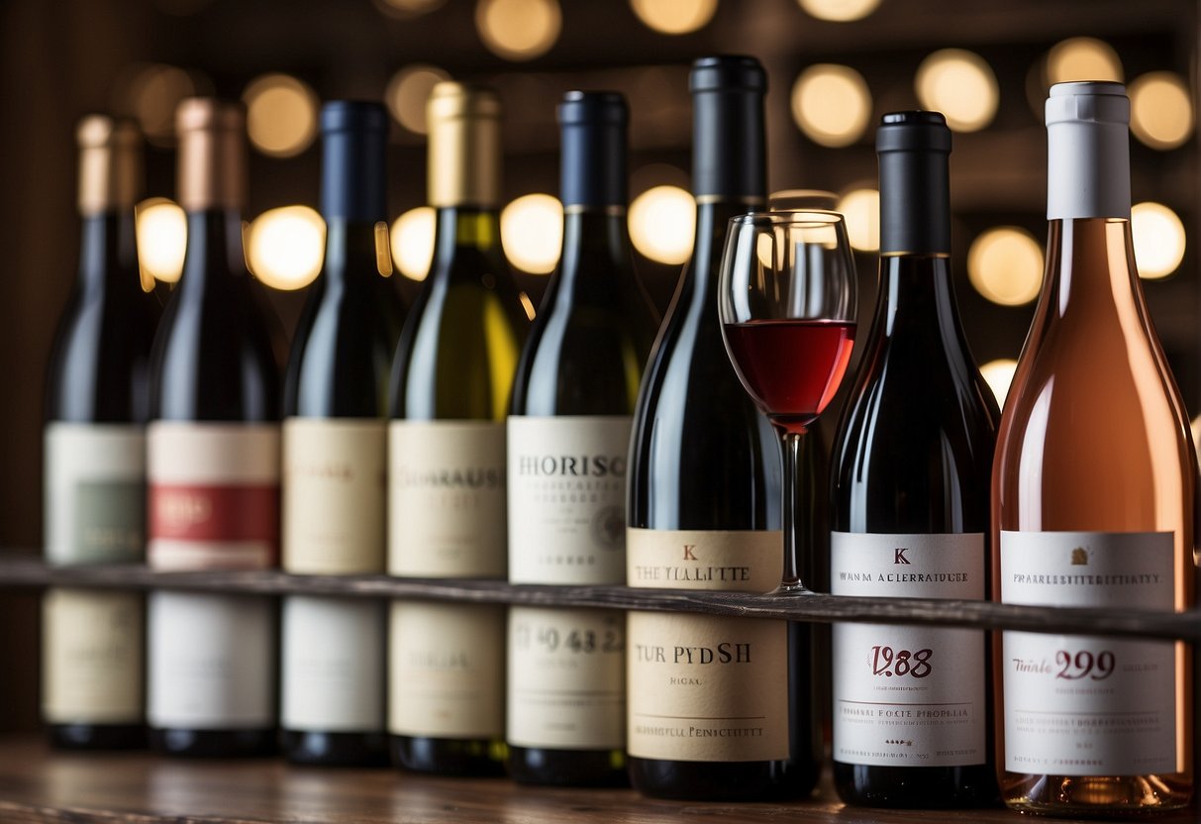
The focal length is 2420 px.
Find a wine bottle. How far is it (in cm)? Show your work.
Position in the image: (710, 513)
Endpoints: (710, 62), (716, 795)
Span in pixels = sqrt((716 - 710)^2 + (795 - 62)^2) = 733 px
Physical span: about 31.6 cm
Depth = focal length * physical span / span in pixels = 2420 * 31.6 / 733 = 104.3 cm
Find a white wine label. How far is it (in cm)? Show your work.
Position in the image: (1089, 670)
Endpoints: (1082, 534), (1094, 773)
Span in pixels = sqrt((1094 - 1082)^2 + (773 - 534)^2) = 239 px
Physical span: about 9.6 cm
Depth = focal length * physical span / span in pixels = 2420 * 9.6 / 239 = 97.2 cm
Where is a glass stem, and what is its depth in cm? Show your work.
Position in the image: (791, 513)
Endpoints: (790, 430), (791, 591)
Span in pixels = sqrt((791 - 790)^2 + (591 - 430)^2) = 161 px
Physical span: about 6.7 cm
Depth = focal length * physical span / span in pixels = 2420 * 6.7 / 161 = 100.7 cm
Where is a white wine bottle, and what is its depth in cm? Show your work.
Position in the image: (1094, 503)
Endpoints: (1088, 83), (1094, 810)
Span in pixels = sqrt((1094 - 1088)^2 + (810 - 83)^2) = 727 px
Physical span: about 29.5 cm
Depth = focal length * physical span / span in pixels = 2420 * 29.5 / 727 = 98.2 cm
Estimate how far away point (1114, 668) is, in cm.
96.4
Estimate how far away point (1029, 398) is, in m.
1.015
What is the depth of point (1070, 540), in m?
0.961
